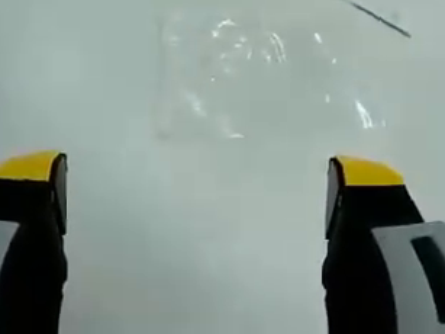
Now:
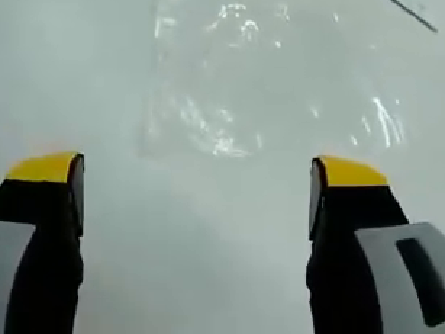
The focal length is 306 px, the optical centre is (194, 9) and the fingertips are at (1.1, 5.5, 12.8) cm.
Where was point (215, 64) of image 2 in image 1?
[215, 76]
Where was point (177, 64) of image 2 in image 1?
[182, 77]
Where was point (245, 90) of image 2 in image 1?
[242, 94]
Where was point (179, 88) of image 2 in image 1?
[186, 98]
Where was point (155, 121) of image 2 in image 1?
[166, 127]
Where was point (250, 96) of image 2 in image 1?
[246, 99]
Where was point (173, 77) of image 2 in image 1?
[179, 89]
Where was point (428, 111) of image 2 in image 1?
[408, 109]
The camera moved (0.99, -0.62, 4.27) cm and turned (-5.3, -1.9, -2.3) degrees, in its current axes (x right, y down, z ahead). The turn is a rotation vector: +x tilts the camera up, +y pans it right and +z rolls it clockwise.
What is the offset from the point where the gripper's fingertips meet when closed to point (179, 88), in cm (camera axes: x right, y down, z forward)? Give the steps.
In image 1: (186, 98)
Lens distortion: small
With the camera's turn undone = (186, 98) rotated by (5.3, 1.9, 2.3) degrees = (193, 68)
Disparity in y = 68 - 88 = -20 px
Pixels from centre = 68 - 9 = 59 px
Depth = (focal length * move down - pixels from centre * move ahead) / disparity = (306 * (-0.62) - 59 * 4.27) / (-20) = (-189.72 - 251.93) / (-20) = -441.65 / (-20) = 22.1 cm
Right of the camera ~ -1.1 cm
Down from the camera ~ 5.9 cm
Offset = (right, down, depth) - fingertips = (-1.1, 5.9, 22.1) - (1.1, 5.5, 12.8) = (-2.2, 0.4, 9.3) cm
If I closed now, would that point be between the fingertips? no
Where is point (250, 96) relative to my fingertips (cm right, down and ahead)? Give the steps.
In image 1: (246, 99)
Lens distortion: too large to triangulate
Depth by eye ~ 22.2 cm
Right of the camera ~ 4.2 cm
Down from the camera ~ 6.6 cm
Offset = (right, down, depth) - fingertips = (4.2, 6.6, 22.2) - (1.1, 5.5, 12.8) = (3.1, 1.1, 9.4) cm
If I closed now, would that point be between the fingertips? no
